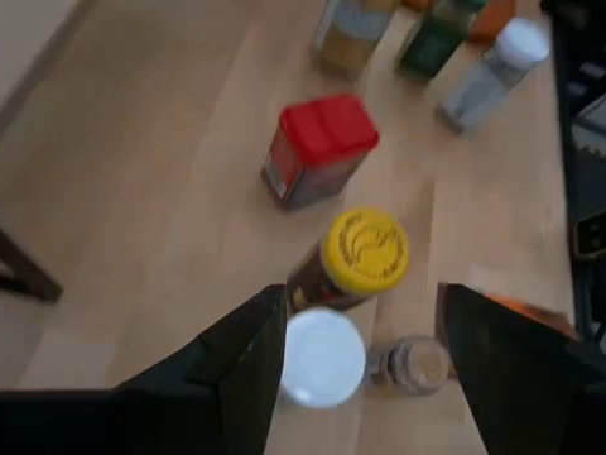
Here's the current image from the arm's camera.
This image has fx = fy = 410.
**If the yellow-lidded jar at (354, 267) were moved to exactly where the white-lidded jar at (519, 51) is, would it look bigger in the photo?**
no

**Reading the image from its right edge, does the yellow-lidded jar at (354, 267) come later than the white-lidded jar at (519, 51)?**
yes

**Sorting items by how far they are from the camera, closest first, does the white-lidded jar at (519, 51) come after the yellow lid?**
yes

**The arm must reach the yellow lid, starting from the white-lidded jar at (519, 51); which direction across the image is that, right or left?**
left

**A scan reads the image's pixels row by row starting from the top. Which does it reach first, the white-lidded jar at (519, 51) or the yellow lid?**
the white-lidded jar

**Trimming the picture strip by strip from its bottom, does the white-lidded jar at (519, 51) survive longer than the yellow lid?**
yes

